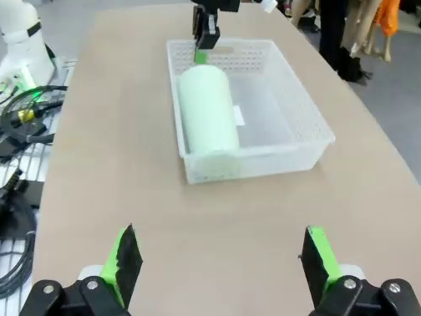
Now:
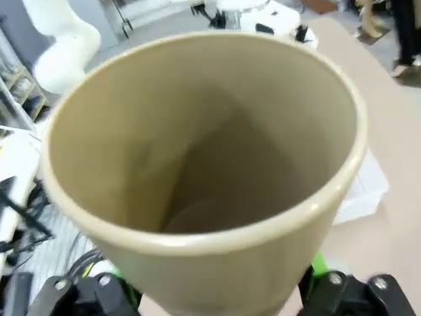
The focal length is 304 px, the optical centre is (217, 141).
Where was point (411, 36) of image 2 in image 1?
[335, 51]
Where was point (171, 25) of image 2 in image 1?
out of view
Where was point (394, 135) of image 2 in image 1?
[328, 109]
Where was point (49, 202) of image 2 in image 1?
out of view
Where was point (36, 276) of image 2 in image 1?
out of view
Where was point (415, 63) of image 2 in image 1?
hidden
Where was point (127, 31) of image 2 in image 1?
out of view
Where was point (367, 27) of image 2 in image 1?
hidden
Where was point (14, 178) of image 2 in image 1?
out of view
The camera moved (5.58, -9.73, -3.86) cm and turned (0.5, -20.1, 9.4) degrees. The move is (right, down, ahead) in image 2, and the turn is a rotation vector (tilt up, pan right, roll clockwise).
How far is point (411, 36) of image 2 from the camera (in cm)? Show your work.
Same point in image 1: (335, 51)
Lens distortion: too large to triangulate
Depth by eye ≈ 160.3 cm
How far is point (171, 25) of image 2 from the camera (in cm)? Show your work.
Same point in image 1: out of view, so can't triangulate
Depth by eye ≈ 349.0 cm
